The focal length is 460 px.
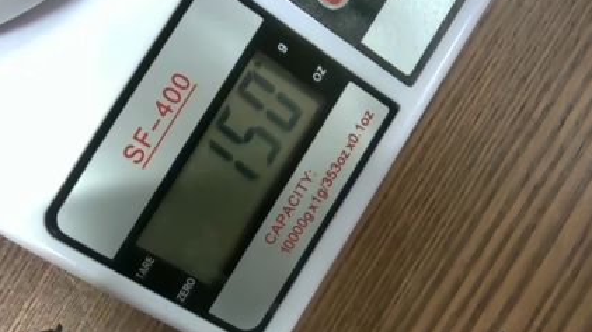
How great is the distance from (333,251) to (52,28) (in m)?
0.079

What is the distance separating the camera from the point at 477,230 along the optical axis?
0.131 meters

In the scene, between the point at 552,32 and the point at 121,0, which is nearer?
the point at 121,0

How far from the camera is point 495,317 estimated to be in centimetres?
13.0

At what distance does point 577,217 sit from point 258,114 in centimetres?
10.0

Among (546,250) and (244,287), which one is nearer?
(244,287)

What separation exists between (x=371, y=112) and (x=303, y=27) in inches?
1.00

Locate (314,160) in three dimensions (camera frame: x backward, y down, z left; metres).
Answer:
(-0.108, -0.001, -0.004)

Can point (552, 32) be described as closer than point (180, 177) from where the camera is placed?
No

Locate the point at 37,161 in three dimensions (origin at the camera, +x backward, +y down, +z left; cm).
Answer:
(-9.6, -0.1, 5.5)

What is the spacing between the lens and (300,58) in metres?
0.108

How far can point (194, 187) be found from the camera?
0.103 metres

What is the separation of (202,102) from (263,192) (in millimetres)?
24

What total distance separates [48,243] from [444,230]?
10.1 cm

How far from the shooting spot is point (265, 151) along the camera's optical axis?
0.106m

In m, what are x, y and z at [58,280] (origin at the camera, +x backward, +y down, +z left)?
(-0.117, 0.030, 0.063)

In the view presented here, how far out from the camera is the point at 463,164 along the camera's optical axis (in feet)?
0.431

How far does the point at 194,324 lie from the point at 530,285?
0.097 m

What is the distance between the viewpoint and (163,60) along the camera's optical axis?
0.101 metres

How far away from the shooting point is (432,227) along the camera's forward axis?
129 mm

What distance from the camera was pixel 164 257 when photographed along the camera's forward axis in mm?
101
